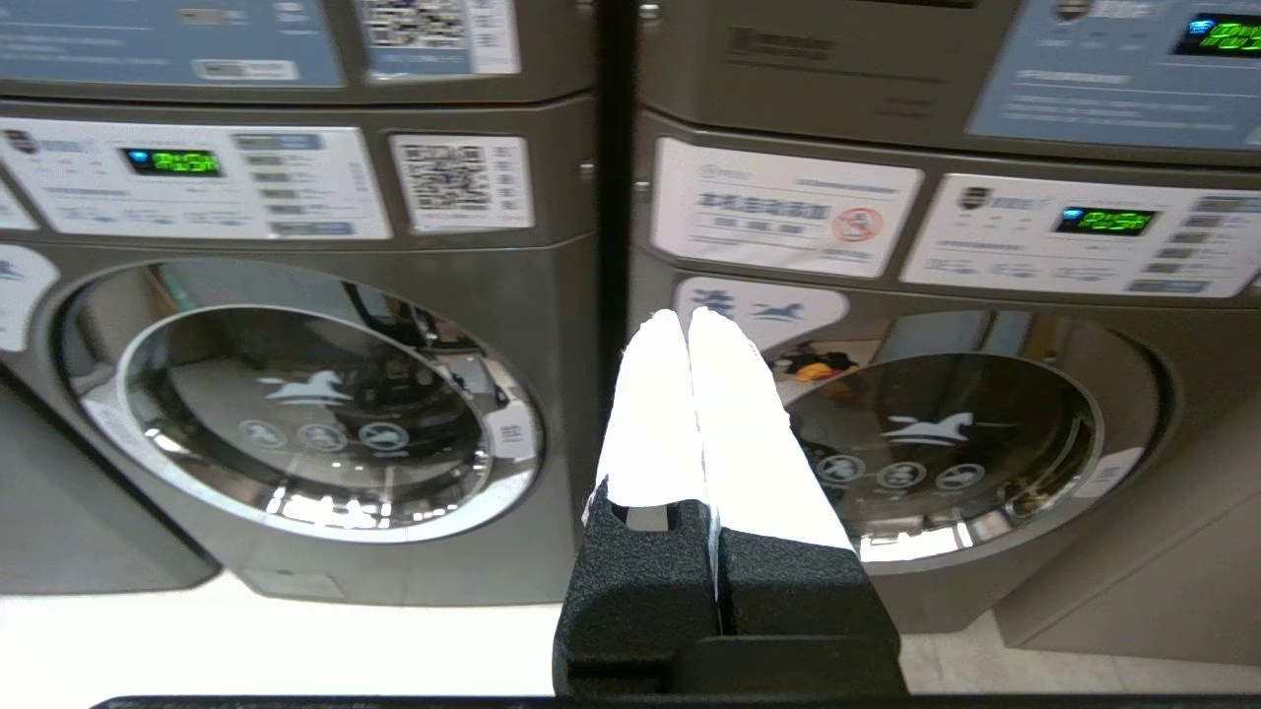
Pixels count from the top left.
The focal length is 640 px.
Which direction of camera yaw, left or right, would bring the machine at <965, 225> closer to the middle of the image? right
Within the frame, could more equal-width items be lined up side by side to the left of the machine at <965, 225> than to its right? yes
